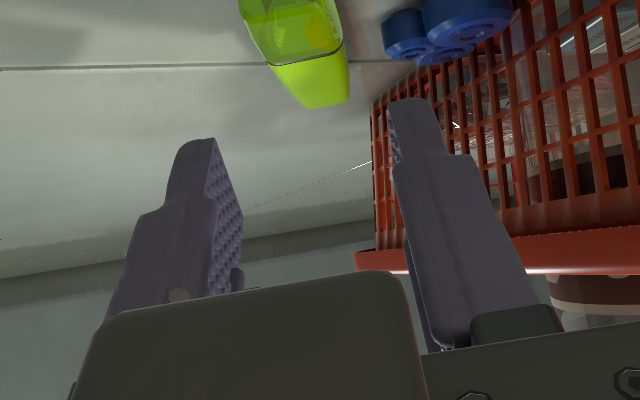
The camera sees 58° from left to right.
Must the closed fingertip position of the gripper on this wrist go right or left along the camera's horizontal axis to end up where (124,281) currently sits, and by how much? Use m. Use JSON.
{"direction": "left", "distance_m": 0.035}

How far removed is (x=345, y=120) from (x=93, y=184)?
0.653 feet

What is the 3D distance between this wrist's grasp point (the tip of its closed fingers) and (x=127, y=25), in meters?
0.07

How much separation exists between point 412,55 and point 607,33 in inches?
2.53

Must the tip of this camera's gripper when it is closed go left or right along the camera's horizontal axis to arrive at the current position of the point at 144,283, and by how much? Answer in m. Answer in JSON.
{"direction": "left", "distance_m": 0.030}

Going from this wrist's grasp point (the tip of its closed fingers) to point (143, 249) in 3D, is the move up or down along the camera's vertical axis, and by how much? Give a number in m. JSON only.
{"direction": "down", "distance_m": 0.020}

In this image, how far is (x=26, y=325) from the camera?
6.777ft

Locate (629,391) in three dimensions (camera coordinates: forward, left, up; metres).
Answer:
(0.064, -0.034, -0.021)

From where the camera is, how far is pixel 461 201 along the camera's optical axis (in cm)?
11.0

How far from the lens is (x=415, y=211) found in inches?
4.40

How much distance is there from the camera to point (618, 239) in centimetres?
13.8

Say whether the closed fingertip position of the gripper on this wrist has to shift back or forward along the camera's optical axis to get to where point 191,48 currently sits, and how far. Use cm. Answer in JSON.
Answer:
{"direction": "forward", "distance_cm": 3.7}

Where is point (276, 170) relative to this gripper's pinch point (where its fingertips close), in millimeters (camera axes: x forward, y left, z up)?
(370, 37, 17)

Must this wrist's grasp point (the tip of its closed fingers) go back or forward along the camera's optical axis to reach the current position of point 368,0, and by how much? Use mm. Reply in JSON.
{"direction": "forward", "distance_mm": 23}

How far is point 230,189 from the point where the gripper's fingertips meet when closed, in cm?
2.3

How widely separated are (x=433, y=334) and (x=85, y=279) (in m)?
2.27

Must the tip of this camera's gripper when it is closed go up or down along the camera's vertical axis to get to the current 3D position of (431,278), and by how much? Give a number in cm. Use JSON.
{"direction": "down", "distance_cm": 2.3}

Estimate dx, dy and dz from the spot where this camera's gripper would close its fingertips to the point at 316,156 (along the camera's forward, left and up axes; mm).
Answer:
(328, 0, 26)

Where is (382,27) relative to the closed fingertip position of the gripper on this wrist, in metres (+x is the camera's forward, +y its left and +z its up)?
(0.040, -0.024, 0.048)

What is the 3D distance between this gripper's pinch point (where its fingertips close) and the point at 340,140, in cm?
27.3
